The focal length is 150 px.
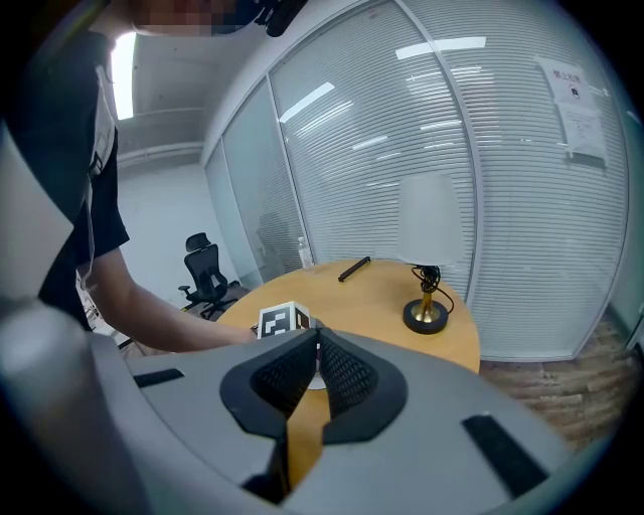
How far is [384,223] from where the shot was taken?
2.585ft

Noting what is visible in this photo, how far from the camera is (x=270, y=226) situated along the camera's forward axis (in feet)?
4.709

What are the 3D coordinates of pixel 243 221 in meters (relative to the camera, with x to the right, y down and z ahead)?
(-0.979, -0.420, 1.768)

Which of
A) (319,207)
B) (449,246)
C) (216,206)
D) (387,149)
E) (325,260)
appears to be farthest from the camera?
(216,206)

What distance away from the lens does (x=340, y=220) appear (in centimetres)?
95.1

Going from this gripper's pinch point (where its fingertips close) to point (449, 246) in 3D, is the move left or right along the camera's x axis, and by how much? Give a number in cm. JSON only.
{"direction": "right", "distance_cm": 24.7}

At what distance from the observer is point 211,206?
2.331 metres

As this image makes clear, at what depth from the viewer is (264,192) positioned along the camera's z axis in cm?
130.5

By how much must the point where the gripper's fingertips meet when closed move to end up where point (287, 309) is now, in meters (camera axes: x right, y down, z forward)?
(-0.046, 0.031, 0.121)

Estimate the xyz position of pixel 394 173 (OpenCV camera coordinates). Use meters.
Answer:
(0.364, -0.405, 0.659)

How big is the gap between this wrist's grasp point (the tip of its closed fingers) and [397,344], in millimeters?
353

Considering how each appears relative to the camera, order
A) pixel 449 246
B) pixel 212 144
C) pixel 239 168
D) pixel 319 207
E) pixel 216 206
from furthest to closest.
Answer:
pixel 216 206 > pixel 212 144 > pixel 239 168 > pixel 319 207 > pixel 449 246

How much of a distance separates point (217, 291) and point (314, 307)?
1.744 meters

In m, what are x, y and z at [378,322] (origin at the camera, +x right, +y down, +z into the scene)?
(0.175, 0.204, 0.427)

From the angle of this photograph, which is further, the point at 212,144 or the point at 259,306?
the point at 212,144

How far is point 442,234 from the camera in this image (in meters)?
0.236

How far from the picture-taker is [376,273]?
723 mm

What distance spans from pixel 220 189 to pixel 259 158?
45.12 inches

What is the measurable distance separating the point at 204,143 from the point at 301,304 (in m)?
2.956

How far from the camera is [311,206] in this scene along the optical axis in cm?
105.0

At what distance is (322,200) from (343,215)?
0.595 feet

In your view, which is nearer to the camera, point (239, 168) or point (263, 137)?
point (263, 137)

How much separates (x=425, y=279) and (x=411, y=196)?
0.214 m

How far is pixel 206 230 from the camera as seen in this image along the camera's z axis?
2.314m

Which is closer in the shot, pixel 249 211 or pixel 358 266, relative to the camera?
pixel 358 266

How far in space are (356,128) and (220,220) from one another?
2472 millimetres

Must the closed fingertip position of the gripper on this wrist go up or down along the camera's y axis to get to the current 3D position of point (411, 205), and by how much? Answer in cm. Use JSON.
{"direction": "up", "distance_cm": 15.0}
